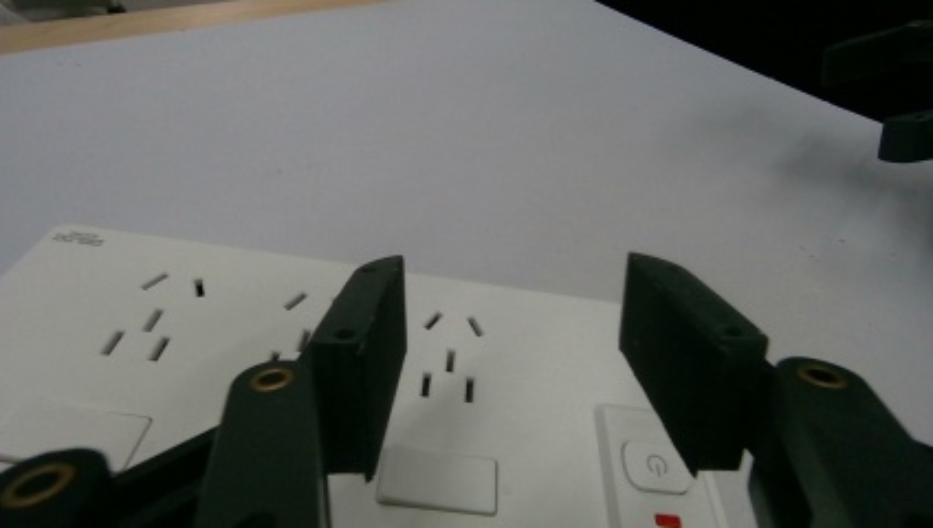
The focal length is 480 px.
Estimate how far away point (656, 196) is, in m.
0.267
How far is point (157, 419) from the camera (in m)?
0.119
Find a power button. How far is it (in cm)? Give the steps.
Location: (656, 469)
Opposite edges: (657, 443), (657, 491)
Size in the image = 491 − 443 = 48 px
Actual size ≈ 1.3 cm
Distance from the camera = focal length × actual size ÷ size in the image = 480 × 1.3 ÷ 48 = 13.0 cm
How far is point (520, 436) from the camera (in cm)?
13.1
